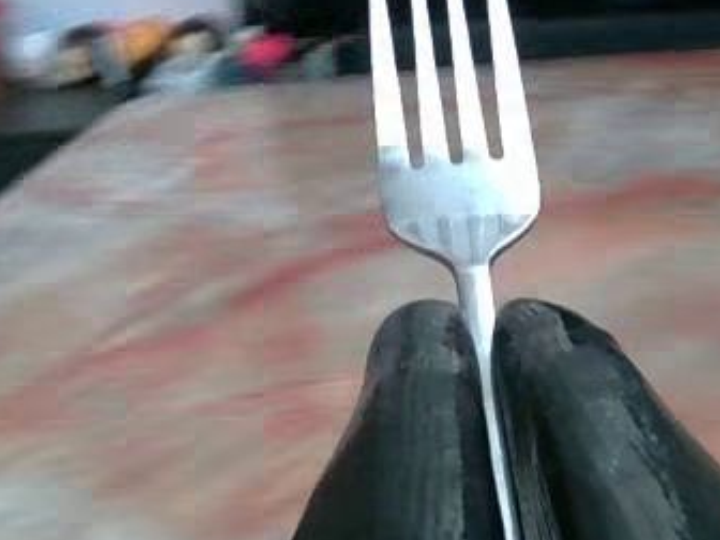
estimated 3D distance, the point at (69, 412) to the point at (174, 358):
5 cm
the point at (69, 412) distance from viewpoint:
35 cm
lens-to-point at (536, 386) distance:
8 cm
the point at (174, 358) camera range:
38 cm
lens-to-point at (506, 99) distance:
13 cm
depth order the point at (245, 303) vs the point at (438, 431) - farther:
the point at (245, 303)
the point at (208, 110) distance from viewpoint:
83 cm
